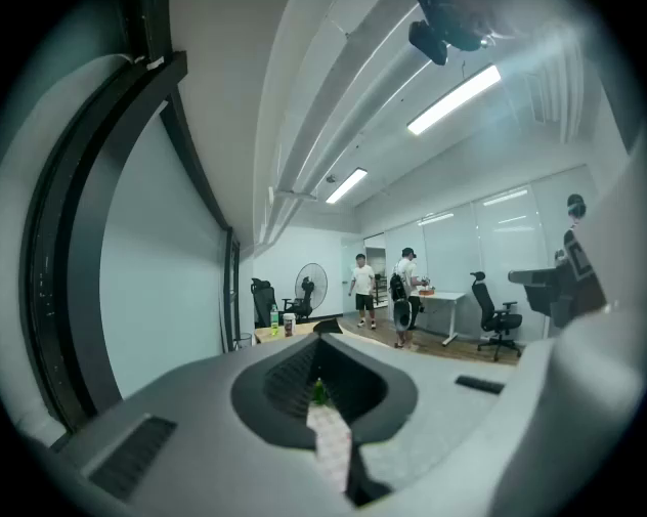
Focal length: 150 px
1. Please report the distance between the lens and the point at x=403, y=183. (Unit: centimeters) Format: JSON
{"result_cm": 320.1}
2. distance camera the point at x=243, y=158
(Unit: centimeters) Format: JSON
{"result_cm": 62.0}
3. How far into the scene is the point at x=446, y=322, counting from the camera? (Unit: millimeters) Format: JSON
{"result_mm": 2319}
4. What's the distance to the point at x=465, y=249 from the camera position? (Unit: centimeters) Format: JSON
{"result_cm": 214.1}
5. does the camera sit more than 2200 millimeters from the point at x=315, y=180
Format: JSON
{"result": false}
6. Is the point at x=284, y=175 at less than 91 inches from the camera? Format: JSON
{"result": true}
